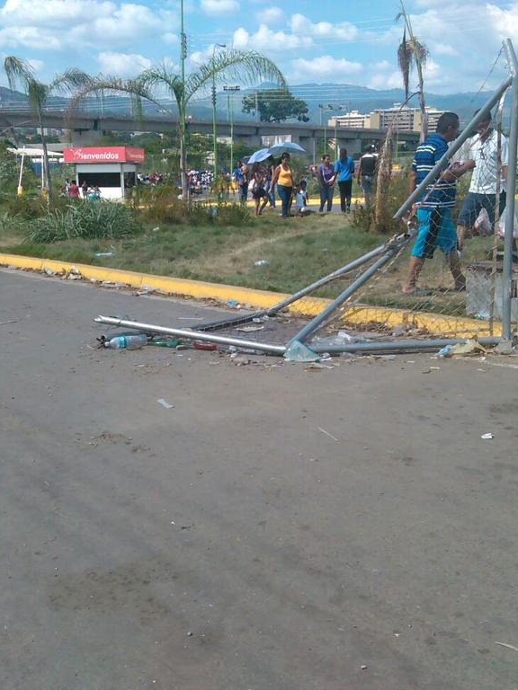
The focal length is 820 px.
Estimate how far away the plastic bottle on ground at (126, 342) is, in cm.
738.3
